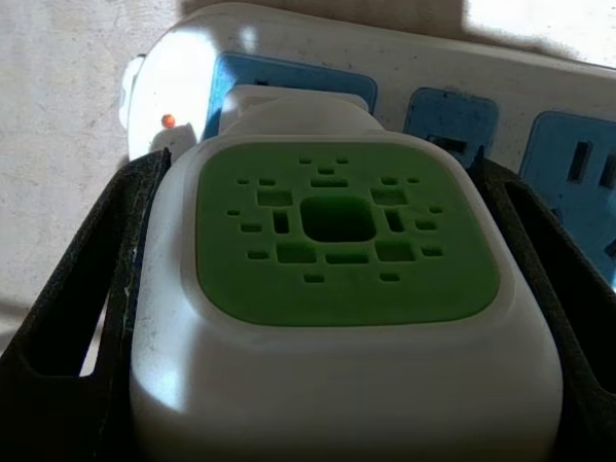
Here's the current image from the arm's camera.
Input: Quick one: how much further out is the surface at (483,33) than the surface at (323,221)? Tell me briefly.
Output: By about 76 millimeters.
Input: which of the surface at (167,290) and the surface at (518,121) does the camera see from farther away
Answer in a sentence.
Output: My answer is the surface at (518,121).
Input: What's the camera's distance to the surface at (332,76)? Answer in a sentence.
Output: It's about 157 millimeters away.
Input: Need to know if the surface at (308,414) is further from the camera than the surface at (168,81). (yes/no)
Output: No
Input: What distance separates the surface at (167,290) from the surface at (308,414)? Tell me briefly.
Output: approx 21 millimeters
Input: Straight-line distance, the surface at (483,33) to the surface at (332,76)? Tell me briefly.
Output: Close to 38 millimeters.
Input: Find the distance between the surface at (518,121) and the surface at (323,221). Tell me briefly.
Output: About 93 millimeters.
